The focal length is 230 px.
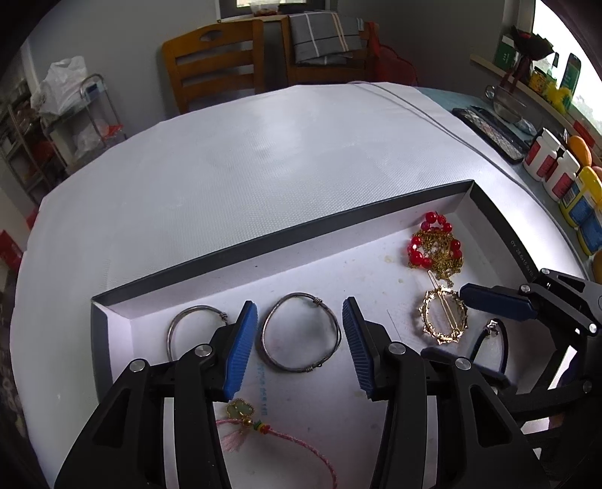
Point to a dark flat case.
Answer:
[489, 128]

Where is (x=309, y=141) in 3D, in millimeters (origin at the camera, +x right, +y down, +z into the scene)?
(10, -118, 237)

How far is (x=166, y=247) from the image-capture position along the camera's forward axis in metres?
0.165

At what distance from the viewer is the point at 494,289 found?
0.358 ft

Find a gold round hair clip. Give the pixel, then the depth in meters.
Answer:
(444, 320), 0.130 meters

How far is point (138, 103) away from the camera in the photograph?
0.692 meters

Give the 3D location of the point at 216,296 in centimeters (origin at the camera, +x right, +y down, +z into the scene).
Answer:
(-5.5, 3.1, 14.1)

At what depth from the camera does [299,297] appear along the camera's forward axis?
14.2 cm

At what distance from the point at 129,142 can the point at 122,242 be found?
229mm

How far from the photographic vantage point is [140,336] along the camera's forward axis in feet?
0.408

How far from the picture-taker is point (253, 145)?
23.5 centimetres

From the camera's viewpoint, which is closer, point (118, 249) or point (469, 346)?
point (469, 346)

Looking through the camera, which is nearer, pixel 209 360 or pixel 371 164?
pixel 209 360

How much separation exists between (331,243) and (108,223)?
22.8 centimetres

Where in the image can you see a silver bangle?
[301, 367]

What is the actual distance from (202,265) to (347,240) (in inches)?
3.59

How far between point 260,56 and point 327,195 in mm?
884

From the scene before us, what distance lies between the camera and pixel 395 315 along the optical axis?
135 mm

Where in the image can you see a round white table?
[263,151]

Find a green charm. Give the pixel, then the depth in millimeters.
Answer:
[239,409], 103 millimeters

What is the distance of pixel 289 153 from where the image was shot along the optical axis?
0.224 m

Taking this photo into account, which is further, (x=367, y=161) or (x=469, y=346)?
(x=367, y=161)
